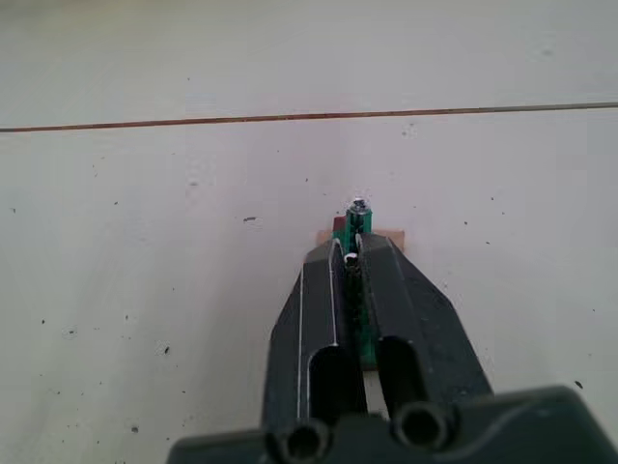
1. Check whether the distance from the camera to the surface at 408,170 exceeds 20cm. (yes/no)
no
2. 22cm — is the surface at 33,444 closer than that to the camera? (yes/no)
yes
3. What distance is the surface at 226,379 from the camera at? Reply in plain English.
9.8cm from the camera.
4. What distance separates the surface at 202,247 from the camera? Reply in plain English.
That's 12.2cm.
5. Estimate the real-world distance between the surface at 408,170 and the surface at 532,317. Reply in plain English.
Just about 6.4cm.
